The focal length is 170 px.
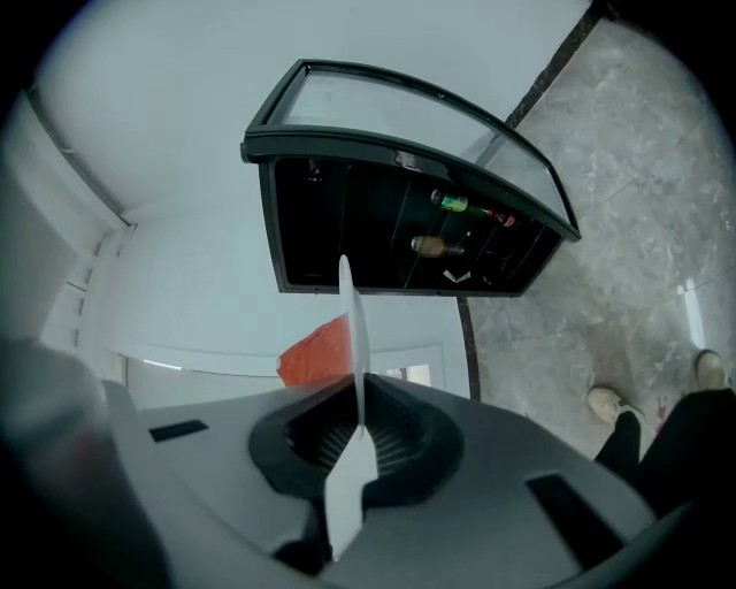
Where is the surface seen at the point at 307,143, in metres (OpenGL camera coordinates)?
(-0.090, 0.223, -0.206)

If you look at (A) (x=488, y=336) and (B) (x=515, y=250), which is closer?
(B) (x=515, y=250)

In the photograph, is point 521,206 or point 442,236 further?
point 442,236

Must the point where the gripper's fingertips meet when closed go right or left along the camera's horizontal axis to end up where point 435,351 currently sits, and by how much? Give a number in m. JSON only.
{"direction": "right", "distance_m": 0.388}

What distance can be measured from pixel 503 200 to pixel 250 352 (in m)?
1.118

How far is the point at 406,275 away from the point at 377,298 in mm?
401

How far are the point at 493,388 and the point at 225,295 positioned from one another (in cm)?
159.8

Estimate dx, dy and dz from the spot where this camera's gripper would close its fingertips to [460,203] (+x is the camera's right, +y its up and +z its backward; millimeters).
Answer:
(310, 345, -387)

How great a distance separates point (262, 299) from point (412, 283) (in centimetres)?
75.2

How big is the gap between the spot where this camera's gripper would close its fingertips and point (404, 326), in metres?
0.860

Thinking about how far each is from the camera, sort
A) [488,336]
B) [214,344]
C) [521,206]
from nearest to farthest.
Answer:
[521,206] → [214,344] → [488,336]

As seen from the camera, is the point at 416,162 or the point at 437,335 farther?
the point at 437,335

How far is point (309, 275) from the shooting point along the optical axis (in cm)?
49.6

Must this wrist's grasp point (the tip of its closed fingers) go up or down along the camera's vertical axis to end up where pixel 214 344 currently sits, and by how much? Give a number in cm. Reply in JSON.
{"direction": "down", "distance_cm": 22.2}

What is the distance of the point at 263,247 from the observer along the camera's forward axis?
900 mm

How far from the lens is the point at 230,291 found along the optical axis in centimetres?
80.4

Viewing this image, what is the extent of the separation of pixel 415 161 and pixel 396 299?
77.4 cm

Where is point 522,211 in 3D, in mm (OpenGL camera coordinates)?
(384, 201, -323)

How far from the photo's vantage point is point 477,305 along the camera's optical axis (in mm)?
963

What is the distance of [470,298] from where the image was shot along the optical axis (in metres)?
1.016

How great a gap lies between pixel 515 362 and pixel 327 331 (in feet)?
3.332

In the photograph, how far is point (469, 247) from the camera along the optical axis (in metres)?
0.671

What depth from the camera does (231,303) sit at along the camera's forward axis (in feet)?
2.594

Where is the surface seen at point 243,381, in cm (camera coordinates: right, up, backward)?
(-70.1, -50.3, -79.2)

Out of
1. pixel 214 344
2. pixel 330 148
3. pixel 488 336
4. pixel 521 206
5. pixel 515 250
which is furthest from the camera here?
pixel 488 336

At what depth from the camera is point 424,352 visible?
0.906m

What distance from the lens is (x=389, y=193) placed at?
0.499m
